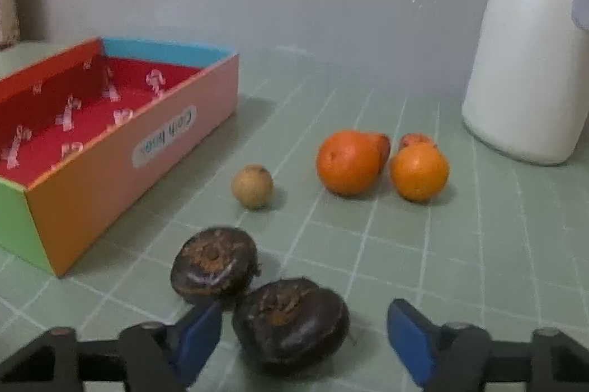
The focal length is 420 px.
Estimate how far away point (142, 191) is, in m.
0.25
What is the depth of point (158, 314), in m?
0.19
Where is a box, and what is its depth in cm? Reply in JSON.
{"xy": [40, 158], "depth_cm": 27.7}
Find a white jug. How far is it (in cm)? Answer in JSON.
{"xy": [546, 19], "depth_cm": 27.7}
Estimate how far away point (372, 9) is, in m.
0.44
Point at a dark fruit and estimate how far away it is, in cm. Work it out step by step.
Position in the image: (288, 324)
Edge pixels: (241, 345), (343, 301)
Apparent size = √((343 − 241)² + (345 − 301)²) = 111 px
True size ≈ 4.4 cm
Depth = focal length × true size / apparent size = 420 × 4.4 / 111 = 16.6 cm
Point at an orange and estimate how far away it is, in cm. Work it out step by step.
Position in the image: (419, 168)
Edge pixels: (394, 187), (443, 155)
Apparent size = √((443 − 394)² + (187 − 155)²) = 59 px
True size ≈ 4.0 cm
Depth = focal length × true size / apparent size = 420 × 4.0 / 59 = 28.5 cm
